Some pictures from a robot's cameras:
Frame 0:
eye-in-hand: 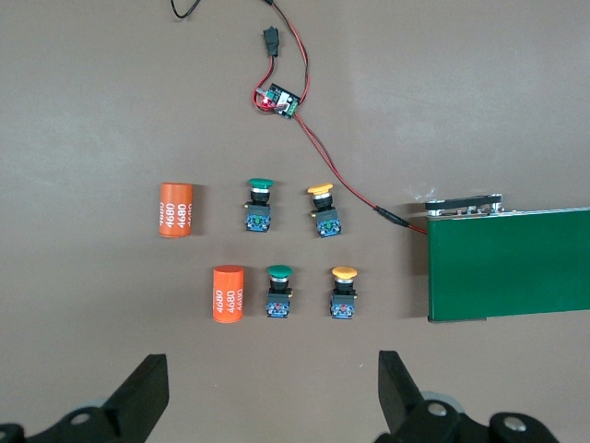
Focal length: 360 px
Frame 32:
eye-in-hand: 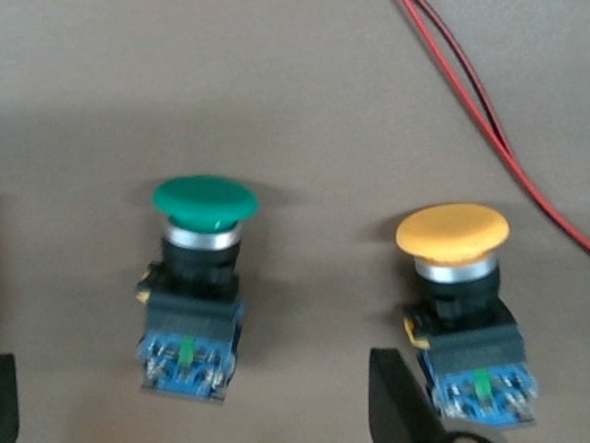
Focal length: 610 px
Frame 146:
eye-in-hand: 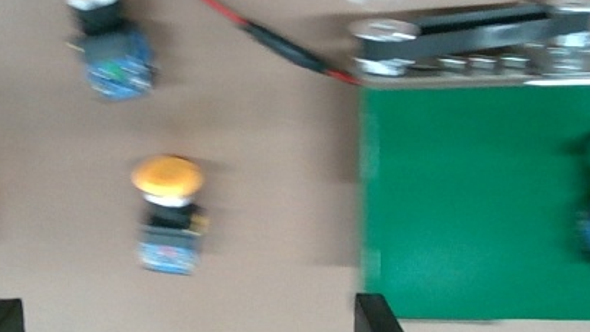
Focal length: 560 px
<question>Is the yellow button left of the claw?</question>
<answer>Yes.</answer>
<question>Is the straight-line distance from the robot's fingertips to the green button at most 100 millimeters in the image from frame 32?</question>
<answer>Yes.</answer>
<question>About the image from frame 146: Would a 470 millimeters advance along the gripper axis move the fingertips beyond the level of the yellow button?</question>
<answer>Yes.</answer>
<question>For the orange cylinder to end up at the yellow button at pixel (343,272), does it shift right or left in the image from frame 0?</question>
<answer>Right.</answer>
